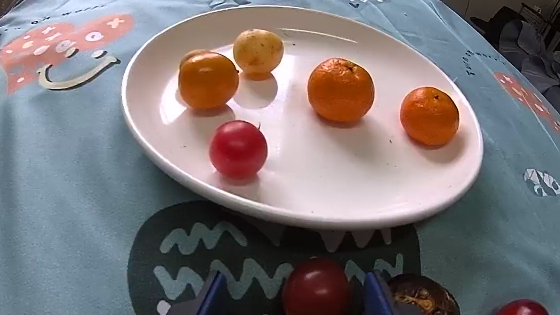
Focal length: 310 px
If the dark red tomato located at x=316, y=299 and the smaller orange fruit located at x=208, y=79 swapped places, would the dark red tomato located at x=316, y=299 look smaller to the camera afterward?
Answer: yes
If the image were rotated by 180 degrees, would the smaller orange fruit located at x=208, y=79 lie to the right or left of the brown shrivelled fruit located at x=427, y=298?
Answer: right
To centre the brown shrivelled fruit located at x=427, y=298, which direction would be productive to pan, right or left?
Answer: right
